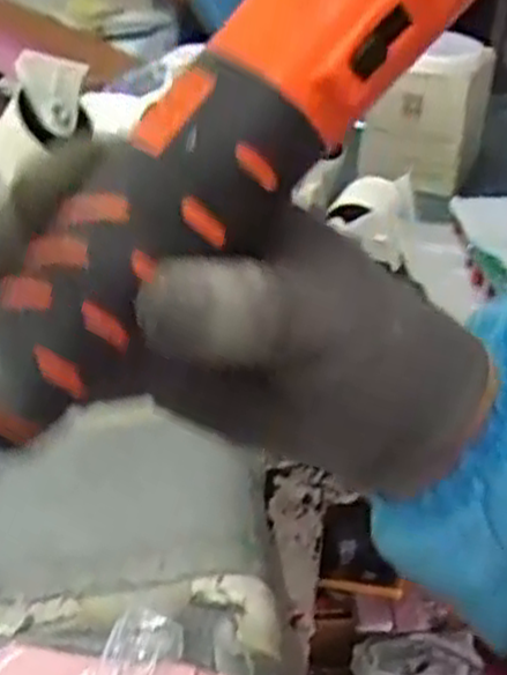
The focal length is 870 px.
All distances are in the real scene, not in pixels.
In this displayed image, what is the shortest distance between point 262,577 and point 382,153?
2.079 feet

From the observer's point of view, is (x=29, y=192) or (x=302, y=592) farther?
(x=302, y=592)

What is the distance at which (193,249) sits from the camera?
0.771ft

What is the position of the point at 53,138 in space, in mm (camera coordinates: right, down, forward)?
(-145, -140, 673)

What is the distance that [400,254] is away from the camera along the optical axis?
748 mm

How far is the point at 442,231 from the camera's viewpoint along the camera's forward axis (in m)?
0.765

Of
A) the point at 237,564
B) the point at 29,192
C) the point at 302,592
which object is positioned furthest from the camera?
the point at 302,592

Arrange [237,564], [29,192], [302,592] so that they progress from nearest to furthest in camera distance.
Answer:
[29,192] → [237,564] → [302,592]

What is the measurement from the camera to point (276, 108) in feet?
0.736

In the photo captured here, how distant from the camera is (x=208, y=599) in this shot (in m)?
0.420

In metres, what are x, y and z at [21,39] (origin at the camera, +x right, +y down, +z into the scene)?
(-0.392, -0.487, 1.594)

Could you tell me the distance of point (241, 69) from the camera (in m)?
0.222

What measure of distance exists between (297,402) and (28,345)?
0.265 ft

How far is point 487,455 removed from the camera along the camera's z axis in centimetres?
30.1

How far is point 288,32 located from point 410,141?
0.732 meters

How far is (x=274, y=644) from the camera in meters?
0.408

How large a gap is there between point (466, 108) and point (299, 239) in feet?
2.456

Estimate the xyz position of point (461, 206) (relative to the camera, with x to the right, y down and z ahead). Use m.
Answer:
(0.169, -0.102, 0.742)

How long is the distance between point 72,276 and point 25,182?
3.1 centimetres

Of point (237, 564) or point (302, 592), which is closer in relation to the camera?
point (237, 564)

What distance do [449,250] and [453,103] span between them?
0.812ft

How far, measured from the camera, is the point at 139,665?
0.359 metres
